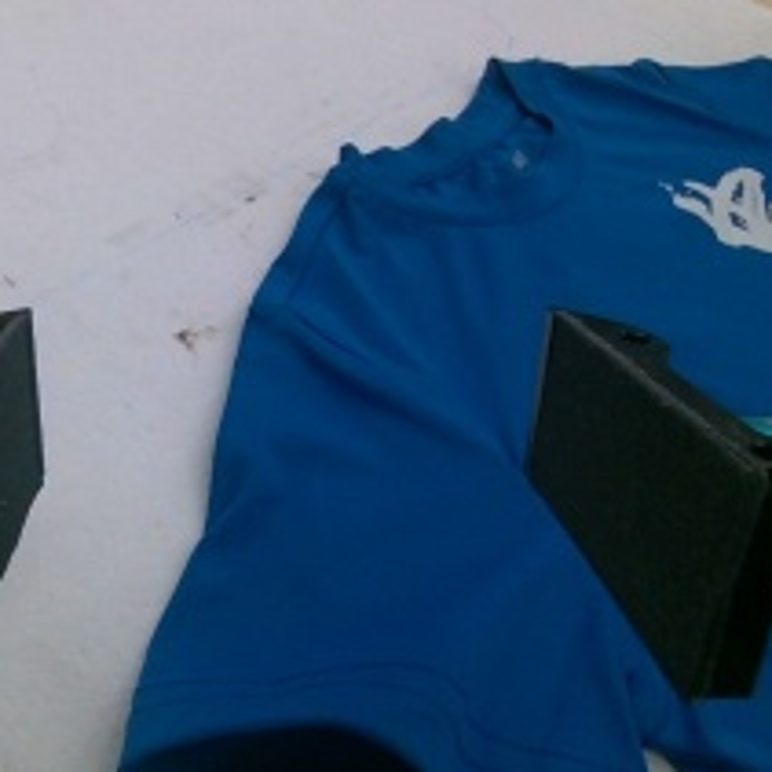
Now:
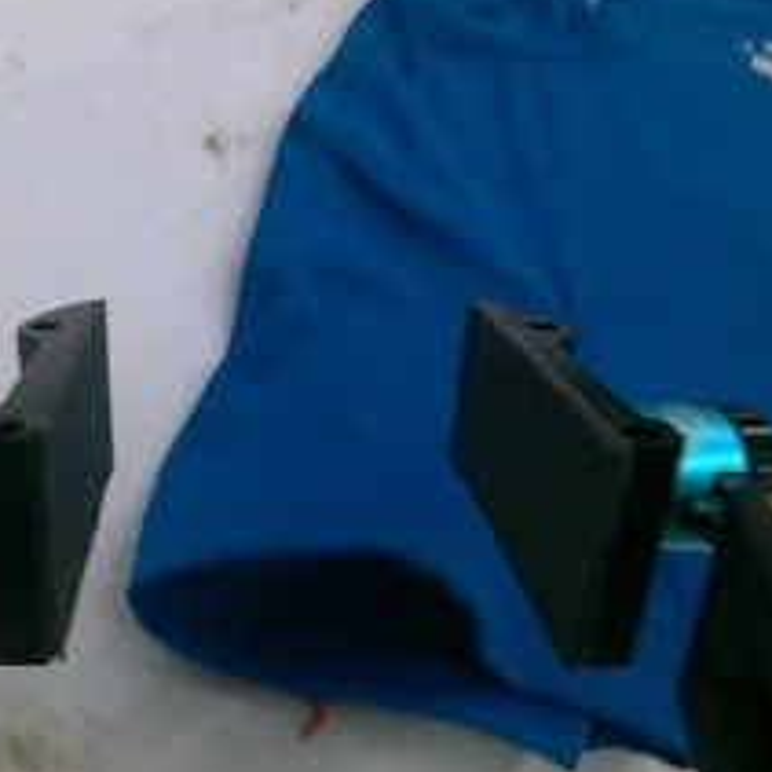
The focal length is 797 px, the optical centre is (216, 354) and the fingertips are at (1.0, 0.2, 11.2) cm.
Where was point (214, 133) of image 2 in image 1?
[184, 326]
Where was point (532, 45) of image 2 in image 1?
[468, 211]
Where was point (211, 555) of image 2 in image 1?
[194, 730]
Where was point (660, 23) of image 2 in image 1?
[584, 176]
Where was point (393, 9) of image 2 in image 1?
[338, 193]
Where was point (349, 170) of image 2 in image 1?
[306, 351]
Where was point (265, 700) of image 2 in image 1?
out of view
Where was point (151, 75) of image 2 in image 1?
[128, 278]
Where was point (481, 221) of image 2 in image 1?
[431, 386]
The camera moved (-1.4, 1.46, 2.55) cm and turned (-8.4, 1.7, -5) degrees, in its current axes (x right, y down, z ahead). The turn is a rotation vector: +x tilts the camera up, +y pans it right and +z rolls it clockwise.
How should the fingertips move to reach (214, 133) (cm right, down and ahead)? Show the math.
Same point in image 1: (184, 326)
Lens distortion: small
Corrected for the turn = (184, 326) rotated by (8.4, -1.7, 5) degrees = (167, 204)
Disparity in y = 204 - 133 = 71 px
Pixels from centre = 204 - 354 = -150 px
Depth = (focal length · move down - pixels from centre · move ahead) / disparity = (797 · 1.46 - (-150) · 2.55) / 71 = (1163.62 - (-382.5)) / 71 = 1546.12 / 71 = 21.8 cm
Right of the camera = (x - centre x) · depth / focal length = (214 - 216) · 21.8 / 797 = -0.1 cm
Down from the camera = (y - centre y) · depth / focal length = (133 - 354) · 21.8 / 797 = -6.0 cm
Offset = (right, down, depth) - fingertips = (-0.1, -6.0, 21.8) - (1.0, 0.2, 11.2) = (-1.1, -6.2, 10.6) cm
Is that point where the fingertips would close? no
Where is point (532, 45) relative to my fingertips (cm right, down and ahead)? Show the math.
Same point in image 1: (468, 211)
Lens distortion: small
Corrected for the turn = (468, 211) rotated by (8.4, -1.7, 5) degrees = (468, 111)
Disparity in y = 111 - 45 = 66 px
Pixels from centre = 111 - 354 = -243 px
Depth = (focal length · move down - pixels from centre · move ahead) / disparity = (797 · 1.46 - (-243) · 2.55) / 66 = (1163.62 - (-619.65)) / 66 = 1783.27 / 66 = 27.0 cm
Right of the camera ≈ 10.8 cm
Down from the camera ≈ -10.6 cm
Offset = (right, down, depth) - fingertips = (10.8, -10.6, 27.0) - (1.0, 0.2, 11.2) = (9.8, -10.8, 15.8) cm
Is that point where the fingertips would close? no
